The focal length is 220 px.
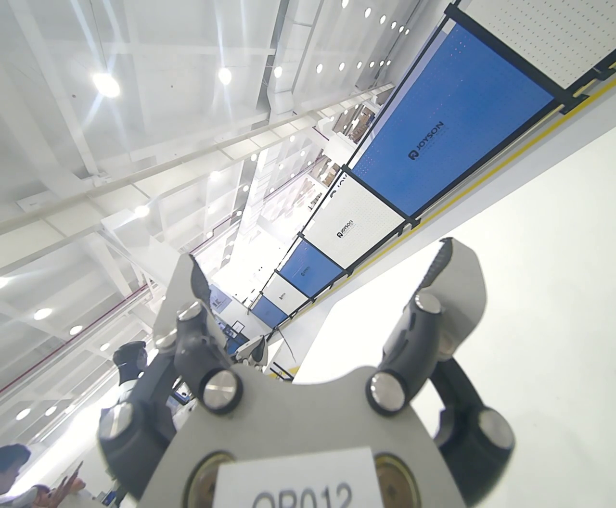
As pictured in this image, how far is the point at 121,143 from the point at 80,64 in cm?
101.7

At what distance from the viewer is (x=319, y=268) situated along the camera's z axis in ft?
10.377

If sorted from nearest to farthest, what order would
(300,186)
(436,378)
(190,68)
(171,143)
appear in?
(436,378), (190,68), (171,143), (300,186)

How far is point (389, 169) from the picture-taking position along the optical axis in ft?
6.855

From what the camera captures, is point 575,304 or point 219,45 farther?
point 219,45

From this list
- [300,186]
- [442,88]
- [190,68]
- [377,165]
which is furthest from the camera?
[300,186]

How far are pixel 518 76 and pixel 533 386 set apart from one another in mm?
1966

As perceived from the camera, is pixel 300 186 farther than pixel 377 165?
Yes

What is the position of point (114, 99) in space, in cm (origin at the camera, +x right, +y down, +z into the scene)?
(-241.1, -161.1, 247.5)

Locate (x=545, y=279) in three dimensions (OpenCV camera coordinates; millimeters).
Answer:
(261, 48, 251)

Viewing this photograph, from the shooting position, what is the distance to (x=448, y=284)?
0.080 meters

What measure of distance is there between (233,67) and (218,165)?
154.9 cm

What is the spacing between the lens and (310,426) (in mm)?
53

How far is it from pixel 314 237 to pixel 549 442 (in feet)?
9.373

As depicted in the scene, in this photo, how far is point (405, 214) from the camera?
7.471ft

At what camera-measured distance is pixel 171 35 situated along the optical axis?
2.419 m

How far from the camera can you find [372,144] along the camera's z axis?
2.038 m

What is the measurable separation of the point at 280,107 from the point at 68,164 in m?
3.408

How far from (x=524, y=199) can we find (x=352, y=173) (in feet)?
6.612

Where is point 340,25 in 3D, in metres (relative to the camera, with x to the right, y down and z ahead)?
(0.333, -4.084, 4.108)

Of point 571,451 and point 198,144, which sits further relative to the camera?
point 198,144

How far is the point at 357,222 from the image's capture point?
8.676 ft

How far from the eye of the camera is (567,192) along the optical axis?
0.997ft
